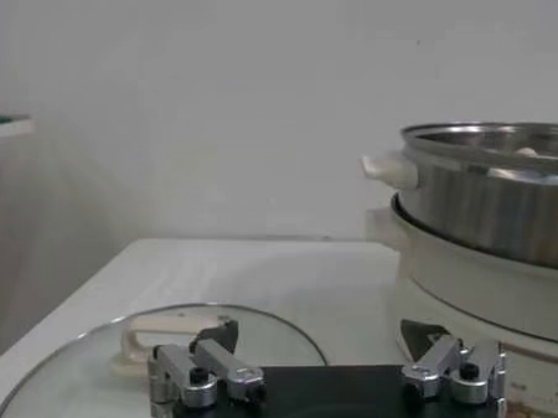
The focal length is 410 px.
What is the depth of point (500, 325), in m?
0.309
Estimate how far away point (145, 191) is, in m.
0.709
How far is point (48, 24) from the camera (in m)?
0.625
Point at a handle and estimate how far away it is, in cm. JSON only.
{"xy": [388, 169], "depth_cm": 35.8}
